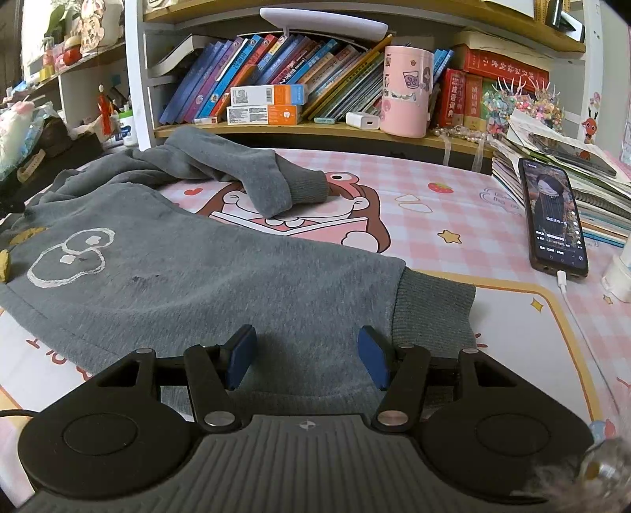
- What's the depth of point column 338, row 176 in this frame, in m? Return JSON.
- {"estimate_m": 0.391}
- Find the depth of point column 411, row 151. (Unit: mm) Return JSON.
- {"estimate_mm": 491}
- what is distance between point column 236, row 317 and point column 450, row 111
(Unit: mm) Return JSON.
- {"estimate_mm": 562}
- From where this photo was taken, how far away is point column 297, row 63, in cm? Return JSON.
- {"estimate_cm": 48.1}
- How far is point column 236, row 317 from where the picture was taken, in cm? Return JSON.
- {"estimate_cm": 14.5}
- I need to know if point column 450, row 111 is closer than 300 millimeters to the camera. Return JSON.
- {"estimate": false}
